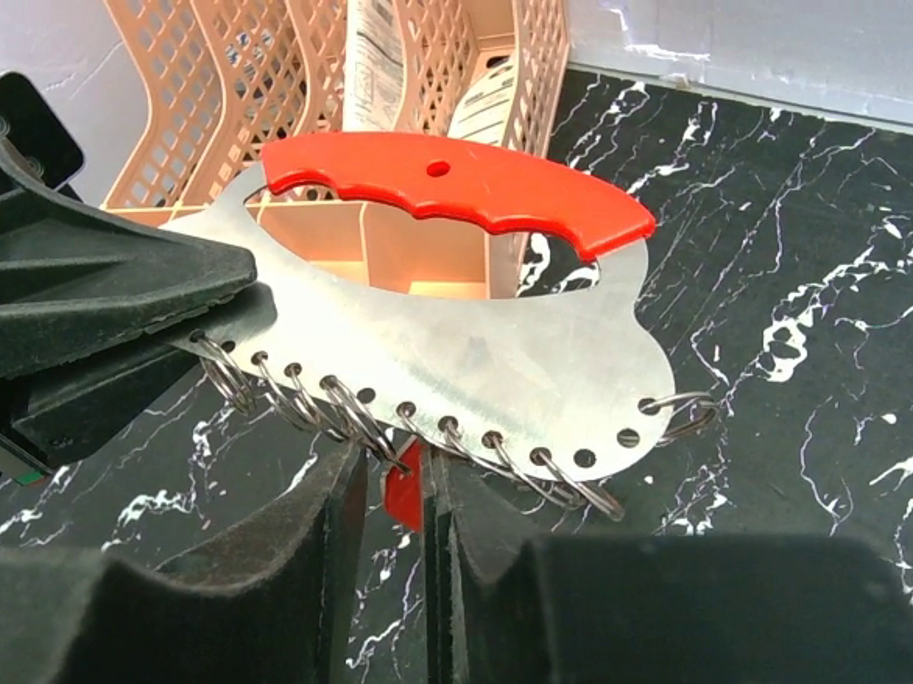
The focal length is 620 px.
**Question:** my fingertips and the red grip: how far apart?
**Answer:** 74 mm.

